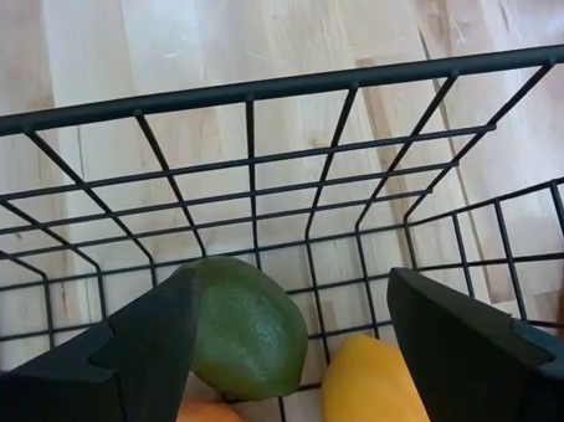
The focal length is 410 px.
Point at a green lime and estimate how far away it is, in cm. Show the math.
Pixel: (244, 329)
Edge pixels: (247, 264), (250, 400)
Span in pixels = √((250 - 247)² + (400 - 264)²) = 136 px
True span ≈ 5.8 cm
Depth = focal length × true span / span in pixels = 410 × 5.8 / 136 = 17.5 cm
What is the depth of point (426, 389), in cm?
8.8
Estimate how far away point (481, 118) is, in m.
0.237
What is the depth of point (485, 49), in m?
0.244
